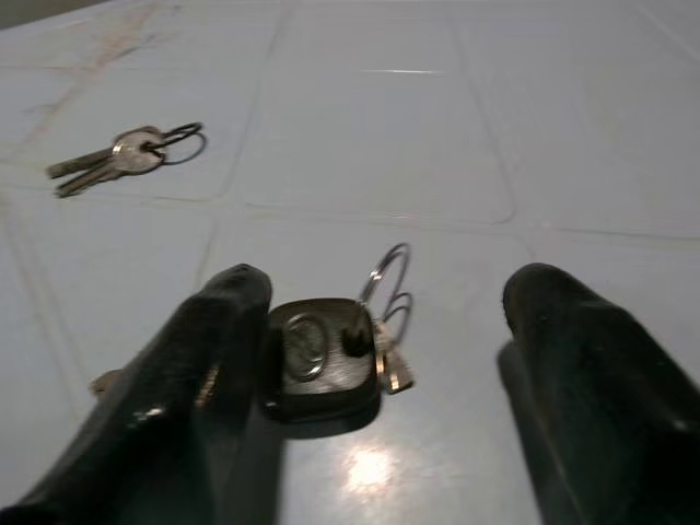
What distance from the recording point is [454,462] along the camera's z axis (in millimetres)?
95

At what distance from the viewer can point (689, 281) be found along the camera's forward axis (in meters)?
0.123

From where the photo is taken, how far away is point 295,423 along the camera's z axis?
10.0 centimetres

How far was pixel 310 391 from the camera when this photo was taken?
3.89 inches

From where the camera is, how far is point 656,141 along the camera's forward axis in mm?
167

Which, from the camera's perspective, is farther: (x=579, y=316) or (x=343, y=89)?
(x=343, y=89)

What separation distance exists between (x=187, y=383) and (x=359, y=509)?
52 millimetres

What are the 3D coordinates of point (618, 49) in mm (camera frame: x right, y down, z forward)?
(135, -105, 221)

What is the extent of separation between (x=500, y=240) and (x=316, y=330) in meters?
0.067

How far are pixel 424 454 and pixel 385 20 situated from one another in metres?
0.247

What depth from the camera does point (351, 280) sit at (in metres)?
0.130

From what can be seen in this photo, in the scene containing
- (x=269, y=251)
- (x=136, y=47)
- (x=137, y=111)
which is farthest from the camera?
(x=136, y=47)

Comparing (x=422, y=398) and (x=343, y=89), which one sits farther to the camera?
(x=343, y=89)

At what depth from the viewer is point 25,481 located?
0.098 metres

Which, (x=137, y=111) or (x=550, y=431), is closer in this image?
(x=550, y=431)

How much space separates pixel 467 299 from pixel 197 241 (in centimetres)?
8.9

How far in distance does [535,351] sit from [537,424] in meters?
0.022

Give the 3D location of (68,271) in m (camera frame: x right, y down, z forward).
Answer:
(-0.092, 0.005, 0.141)

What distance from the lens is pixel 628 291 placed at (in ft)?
0.402

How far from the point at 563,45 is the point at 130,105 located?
8.68 inches

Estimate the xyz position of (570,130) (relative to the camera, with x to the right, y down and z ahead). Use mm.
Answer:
(88, -51, 175)

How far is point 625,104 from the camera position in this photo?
18.6cm

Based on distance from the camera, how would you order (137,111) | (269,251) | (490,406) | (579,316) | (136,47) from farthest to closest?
(136,47), (137,111), (269,251), (490,406), (579,316)
